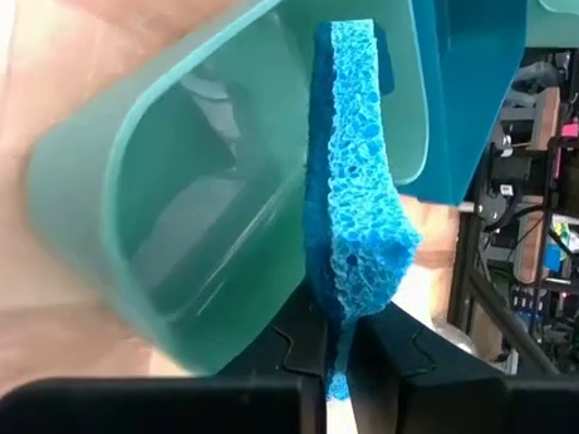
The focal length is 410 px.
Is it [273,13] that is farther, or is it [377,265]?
[273,13]

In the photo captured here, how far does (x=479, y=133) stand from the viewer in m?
0.269

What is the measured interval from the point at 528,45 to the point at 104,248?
45.8 cm

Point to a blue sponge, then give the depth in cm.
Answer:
[358,195], 8.5 cm

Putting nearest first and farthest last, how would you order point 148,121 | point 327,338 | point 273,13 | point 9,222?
point 327,338
point 9,222
point 148,121
point 273,13

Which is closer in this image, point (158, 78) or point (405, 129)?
point (158, 78)

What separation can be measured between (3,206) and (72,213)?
1.67 inches

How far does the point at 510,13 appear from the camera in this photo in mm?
363

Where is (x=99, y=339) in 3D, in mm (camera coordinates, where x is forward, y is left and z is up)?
(138, 64, -41)

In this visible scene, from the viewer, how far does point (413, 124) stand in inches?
7.49

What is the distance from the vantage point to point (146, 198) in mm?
144

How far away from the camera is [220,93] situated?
16.7 cm

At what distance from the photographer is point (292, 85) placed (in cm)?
20.2

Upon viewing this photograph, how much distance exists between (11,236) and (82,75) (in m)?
0.051

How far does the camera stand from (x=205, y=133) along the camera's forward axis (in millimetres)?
163

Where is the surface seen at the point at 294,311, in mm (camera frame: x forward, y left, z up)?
(79, -1, -19)

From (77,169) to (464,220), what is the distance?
0.506 m

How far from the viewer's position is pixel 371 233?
79 mm
